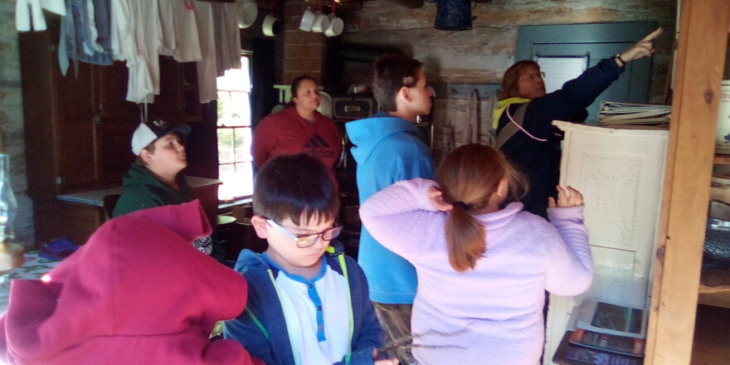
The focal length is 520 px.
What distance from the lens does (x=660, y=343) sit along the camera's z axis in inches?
53.6

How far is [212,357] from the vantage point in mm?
800

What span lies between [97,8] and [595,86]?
2.55 meters

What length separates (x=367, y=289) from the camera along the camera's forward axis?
125 cm

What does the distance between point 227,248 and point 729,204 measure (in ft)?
11.2

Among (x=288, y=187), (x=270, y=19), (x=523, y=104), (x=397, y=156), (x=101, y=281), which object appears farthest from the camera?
(x=270, y=19)

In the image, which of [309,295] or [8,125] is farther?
[8,125]

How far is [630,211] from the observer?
174 centimetres

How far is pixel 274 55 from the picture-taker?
4.95 metres

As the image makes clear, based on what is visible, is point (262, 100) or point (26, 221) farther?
point (262, 100)

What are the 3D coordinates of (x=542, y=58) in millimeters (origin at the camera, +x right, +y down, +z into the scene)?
(1342, -940, 3936)

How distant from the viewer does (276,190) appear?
1.11m

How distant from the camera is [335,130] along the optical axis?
3770 millimetres

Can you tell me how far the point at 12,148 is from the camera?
3029mm

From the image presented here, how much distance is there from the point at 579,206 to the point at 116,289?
1196 mm

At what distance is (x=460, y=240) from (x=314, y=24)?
3.12 meters

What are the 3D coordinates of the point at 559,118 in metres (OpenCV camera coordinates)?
(0.80, -0.26, 2.13)

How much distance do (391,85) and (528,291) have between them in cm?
90

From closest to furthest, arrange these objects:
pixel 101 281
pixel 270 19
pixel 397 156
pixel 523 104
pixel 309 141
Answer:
pixel 101 281
pixel 397 156
pixel 523 104
pixel 309 141
pixel 270 19

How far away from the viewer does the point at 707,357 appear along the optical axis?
1.56m

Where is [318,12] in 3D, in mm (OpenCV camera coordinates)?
(-358, -1320, 4043)

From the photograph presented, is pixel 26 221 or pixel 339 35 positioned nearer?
pixel 26 221

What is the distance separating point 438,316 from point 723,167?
1.02 metres
